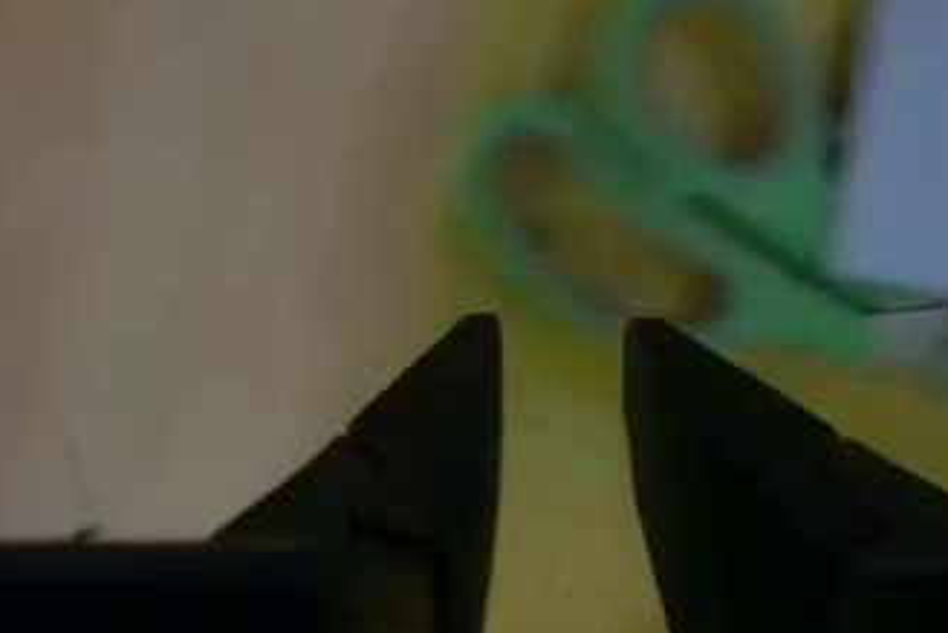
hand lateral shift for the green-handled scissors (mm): right: 40
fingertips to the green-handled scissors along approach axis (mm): 78
